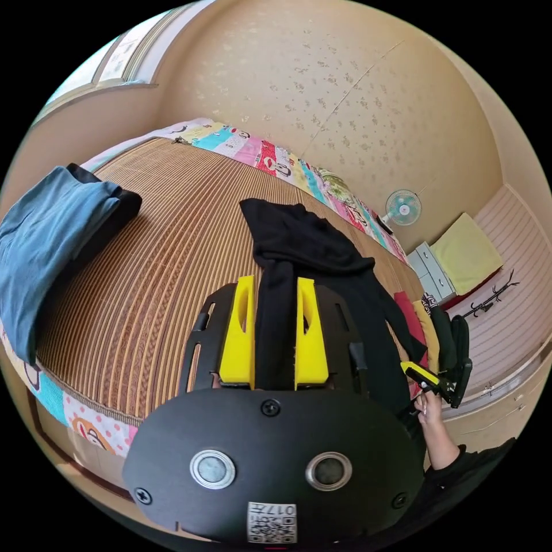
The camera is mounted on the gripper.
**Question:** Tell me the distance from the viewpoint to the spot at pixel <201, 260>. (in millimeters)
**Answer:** 271

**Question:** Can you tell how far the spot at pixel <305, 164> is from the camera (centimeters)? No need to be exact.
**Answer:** 109

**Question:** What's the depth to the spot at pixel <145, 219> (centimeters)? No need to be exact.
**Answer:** 24

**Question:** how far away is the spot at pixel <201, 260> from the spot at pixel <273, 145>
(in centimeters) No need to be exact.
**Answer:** 129

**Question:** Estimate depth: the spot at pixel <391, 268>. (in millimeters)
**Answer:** 809

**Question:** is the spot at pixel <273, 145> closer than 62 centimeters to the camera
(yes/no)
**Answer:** no

